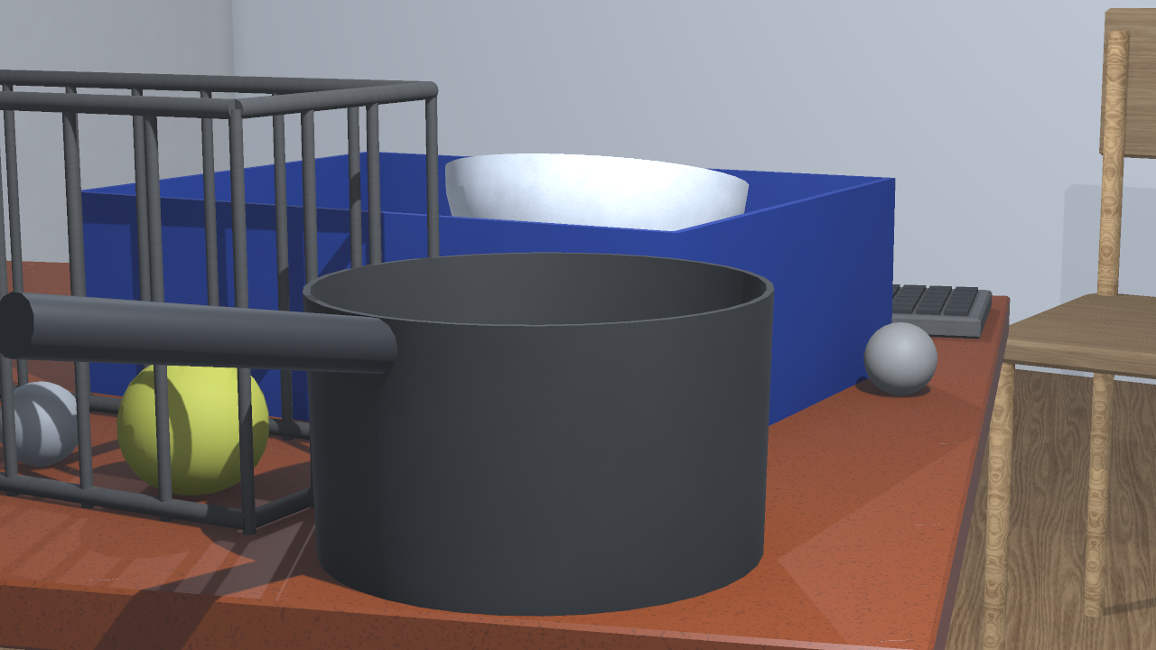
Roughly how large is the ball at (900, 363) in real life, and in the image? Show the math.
True size ≈ 4.2 cm
Opposite edges: (900, 322), (900, 394)
Size in the image = 394 - 322 = 72 px
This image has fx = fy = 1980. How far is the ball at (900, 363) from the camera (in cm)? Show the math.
Depth = focal length × true size / size in the image = 1980 × 4.2 / 72 = 115.5 cm
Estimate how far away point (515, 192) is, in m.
1.116
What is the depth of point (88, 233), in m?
1.166
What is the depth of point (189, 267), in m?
1.132
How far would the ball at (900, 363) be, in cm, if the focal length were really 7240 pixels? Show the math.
Depth = focal length × true size / size in the image = 7240 × 4.2 / 72 = 422.3 cm
